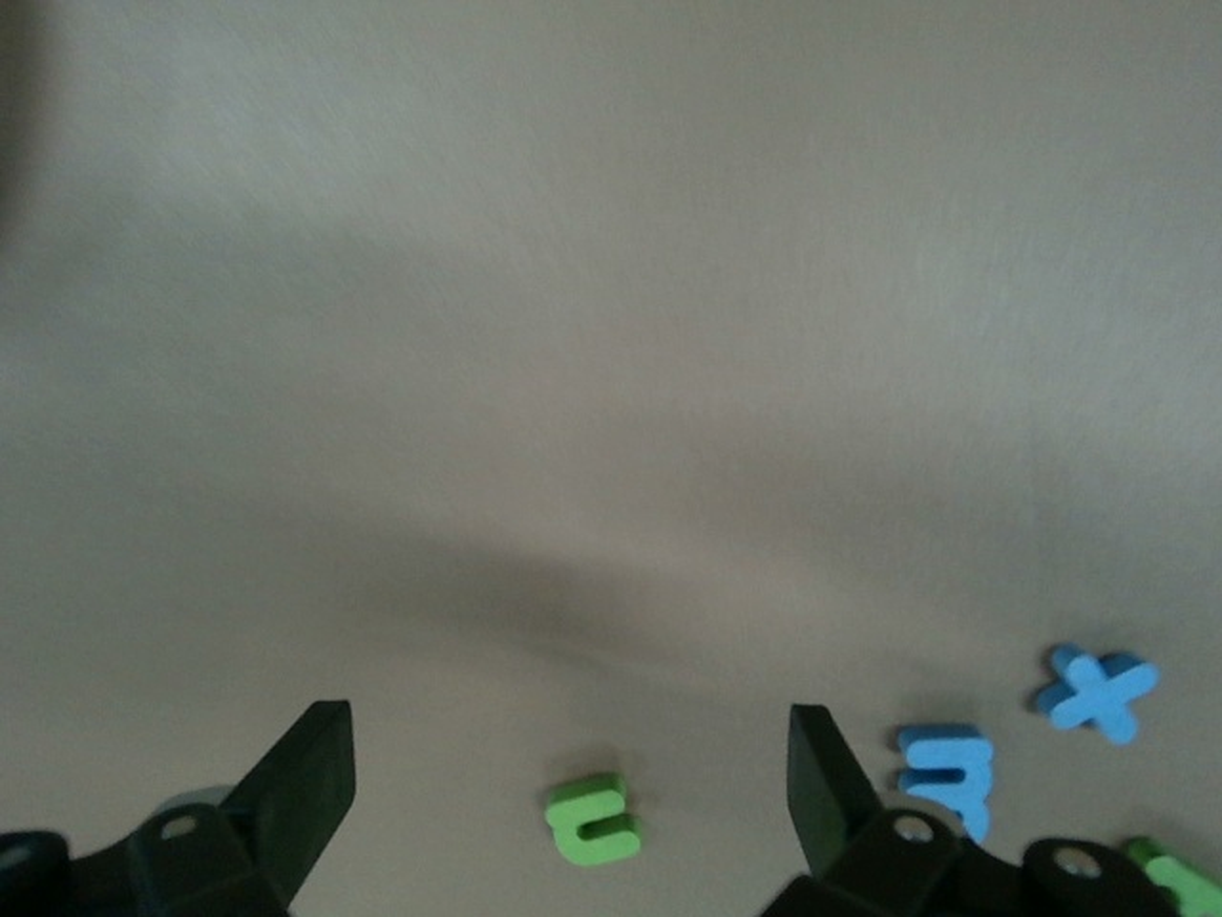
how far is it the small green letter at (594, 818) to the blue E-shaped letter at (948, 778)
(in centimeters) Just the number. 10.2
